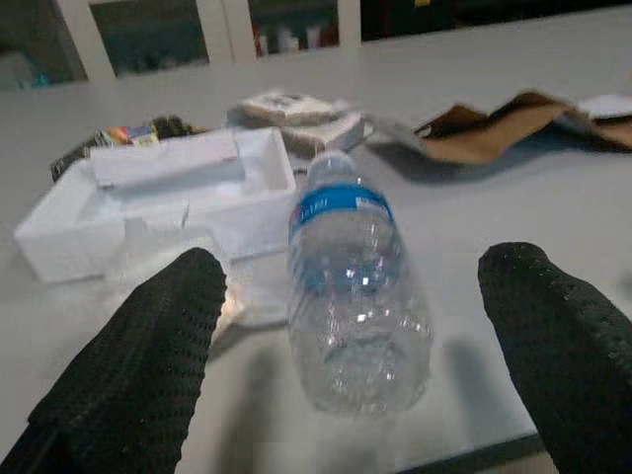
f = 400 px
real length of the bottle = 107 mm
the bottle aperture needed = 46 mm
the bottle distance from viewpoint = 134 mm
